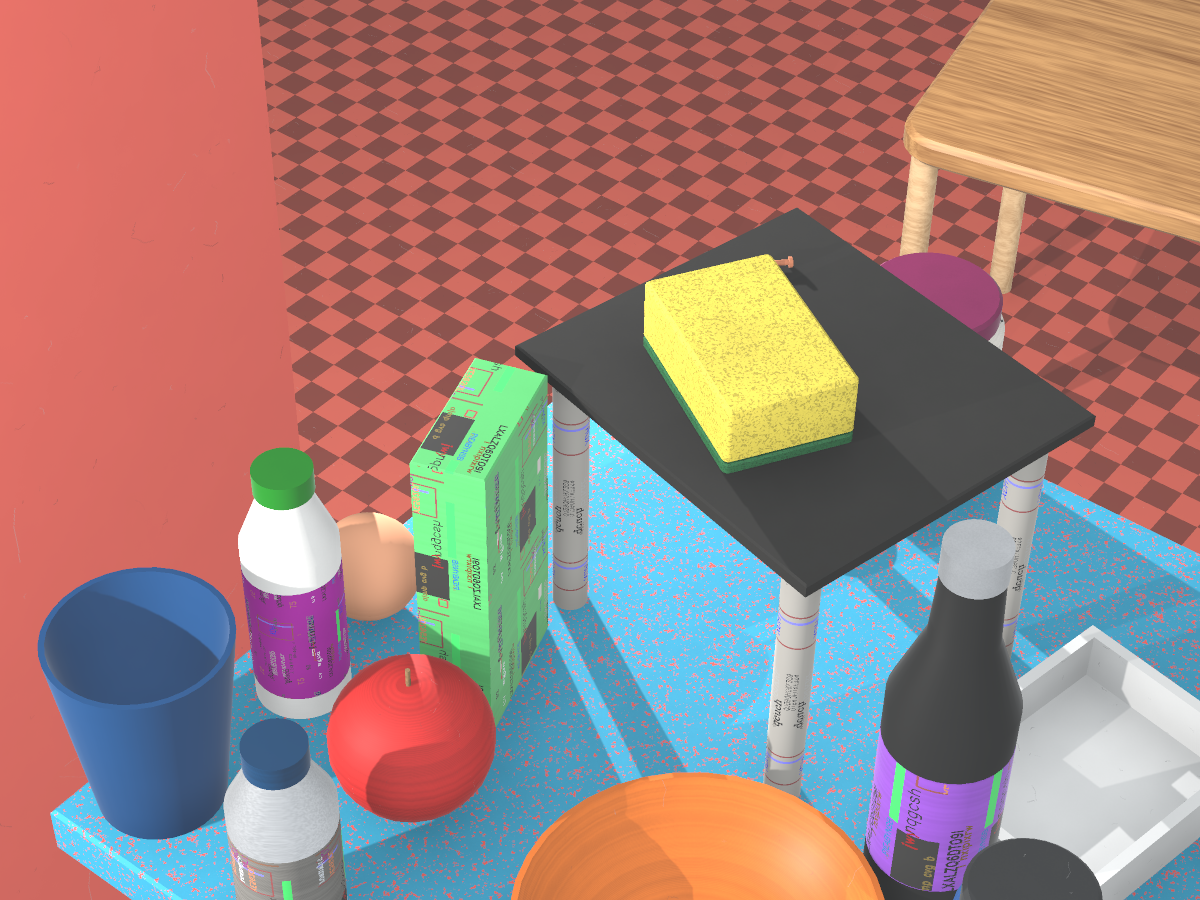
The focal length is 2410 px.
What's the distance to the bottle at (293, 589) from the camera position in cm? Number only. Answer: 116.0
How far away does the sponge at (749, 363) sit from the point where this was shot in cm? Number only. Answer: 110.7
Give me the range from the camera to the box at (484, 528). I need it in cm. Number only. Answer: 111.8
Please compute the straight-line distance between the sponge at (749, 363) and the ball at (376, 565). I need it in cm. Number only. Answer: 24.5
